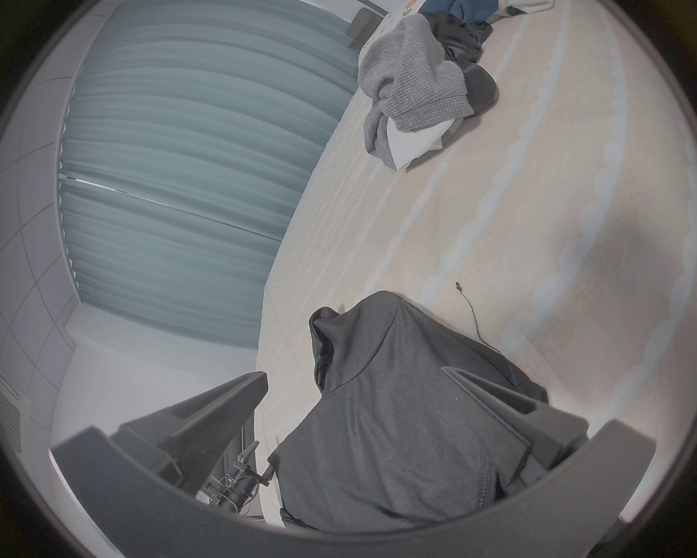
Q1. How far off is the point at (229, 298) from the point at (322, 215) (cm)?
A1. about 168.9 centimeters

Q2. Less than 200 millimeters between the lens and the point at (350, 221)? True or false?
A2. false

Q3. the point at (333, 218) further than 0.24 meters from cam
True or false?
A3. true

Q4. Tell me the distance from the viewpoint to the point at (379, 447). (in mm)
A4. about 146 millimeters

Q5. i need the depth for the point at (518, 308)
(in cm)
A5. about 9.5 centimeters

